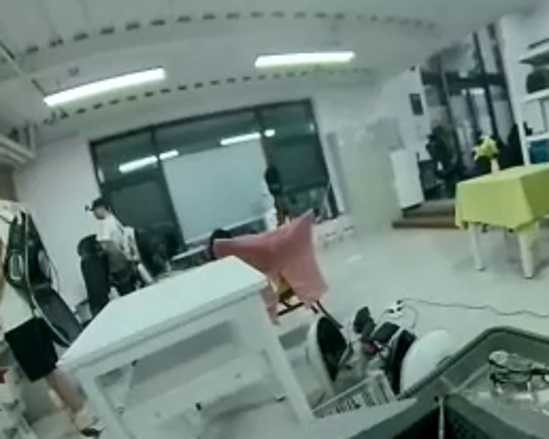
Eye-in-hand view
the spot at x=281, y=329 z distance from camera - 2610 millimetres
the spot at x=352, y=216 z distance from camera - 5273 millimetres
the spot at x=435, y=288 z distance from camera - 2202 millimetres
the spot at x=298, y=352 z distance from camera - 2103 millimetres
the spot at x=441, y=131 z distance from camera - 4687 millimetres
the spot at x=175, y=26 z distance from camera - 3152 millimetres
